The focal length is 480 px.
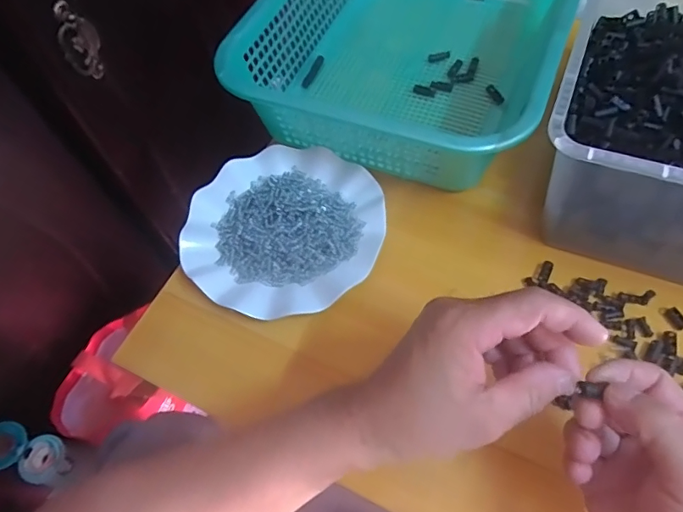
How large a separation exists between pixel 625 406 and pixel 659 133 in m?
0.248

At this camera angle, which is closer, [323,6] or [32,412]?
[323,6]

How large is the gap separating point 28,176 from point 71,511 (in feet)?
1.684

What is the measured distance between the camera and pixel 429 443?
25.6 cm

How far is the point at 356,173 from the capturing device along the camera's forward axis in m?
0.473

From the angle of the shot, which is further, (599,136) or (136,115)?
(136,115)

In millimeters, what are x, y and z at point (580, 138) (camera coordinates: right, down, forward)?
(203, -100, 409)

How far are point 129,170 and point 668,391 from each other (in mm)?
705

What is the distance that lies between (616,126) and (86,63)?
0.553 meters

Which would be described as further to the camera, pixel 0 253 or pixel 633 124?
pixel 0 253

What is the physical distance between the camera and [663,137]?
389mm

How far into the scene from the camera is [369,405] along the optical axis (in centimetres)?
27.0

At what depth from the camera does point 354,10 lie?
0.624 metres

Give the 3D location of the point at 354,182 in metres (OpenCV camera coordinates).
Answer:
(0.013, -0.071, 0.470)

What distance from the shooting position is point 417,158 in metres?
0.441

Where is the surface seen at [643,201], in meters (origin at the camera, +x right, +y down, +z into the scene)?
(0.258, -0.047, 0.412)

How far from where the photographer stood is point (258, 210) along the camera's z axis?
0.458m

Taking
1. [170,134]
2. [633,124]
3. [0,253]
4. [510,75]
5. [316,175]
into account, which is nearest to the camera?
[633,124]

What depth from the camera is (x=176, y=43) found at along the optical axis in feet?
2.327

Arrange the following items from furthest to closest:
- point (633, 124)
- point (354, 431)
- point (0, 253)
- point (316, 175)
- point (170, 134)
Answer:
point (170, 134), point (0, 253), point (316, 175), point (633, 124), point (354, 431)

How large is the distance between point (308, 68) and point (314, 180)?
0.172 m

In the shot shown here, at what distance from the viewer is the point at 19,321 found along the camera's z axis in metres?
0.718

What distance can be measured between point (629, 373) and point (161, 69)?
0.689 m
